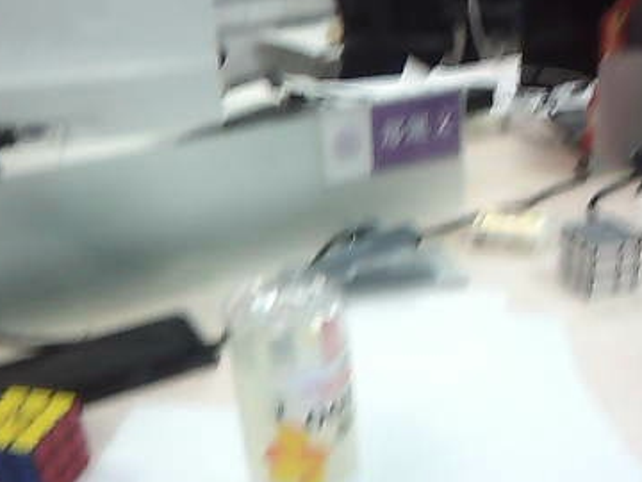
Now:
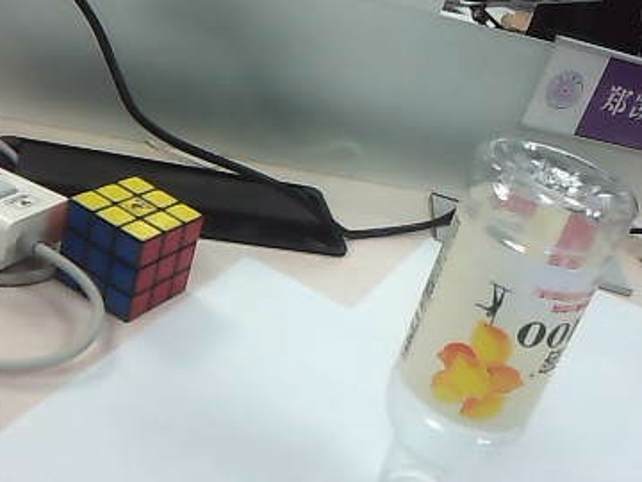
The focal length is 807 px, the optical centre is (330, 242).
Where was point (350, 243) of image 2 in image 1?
[220, 349]
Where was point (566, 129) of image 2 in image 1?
[363, 171]
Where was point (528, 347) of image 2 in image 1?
[319, 427]
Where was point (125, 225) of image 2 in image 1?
[10, 446]
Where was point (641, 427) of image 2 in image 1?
[494, 401]
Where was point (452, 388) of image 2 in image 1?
[285, 475]
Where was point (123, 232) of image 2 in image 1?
[11, 454]
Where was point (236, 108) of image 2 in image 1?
[84, 276]
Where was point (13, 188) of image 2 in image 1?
out of view
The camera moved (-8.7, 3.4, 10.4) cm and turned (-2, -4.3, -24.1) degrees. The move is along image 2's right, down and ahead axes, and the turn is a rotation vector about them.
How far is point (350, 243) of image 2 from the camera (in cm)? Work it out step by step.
Same point in image 1: (220, 349)
Lens distortion: small
Without the rotation = (220, 349) rotated by (2, 4.3, 24.1) degrees = (252, 279)
Shift in x = 252 - 350 = -98 px
Pixels from centre = 252 - 330 = -78 px
Depth = (focal length * move right - pixels from centre * move ahead) / shift = (807 * (-8.7) - (-78) * 10.4) / (-98) = (-7020.9 - (-811.2)) / (-98) = -6209.7 / (-98) = 63.4 cm
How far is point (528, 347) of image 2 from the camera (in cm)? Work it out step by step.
Same point in image 1: (319, 427)
Lens distortion: small
Without the rotation = (319, 427) rotated by (2, 4.3, 24.1) degrees = (310, 390)
Shift in x = 310 - 528 = -218 px
Pixels from centre = 310 - 330 = -20 px
Depth = (focal length * move right - pixels from centre * move ahead) / shift = (807 * (-8.7) - (-20) * 10.4) / (-218) = (-7020.9 - (-208)) / (-218) = -6812.9 / (-218) = 31.3 cm
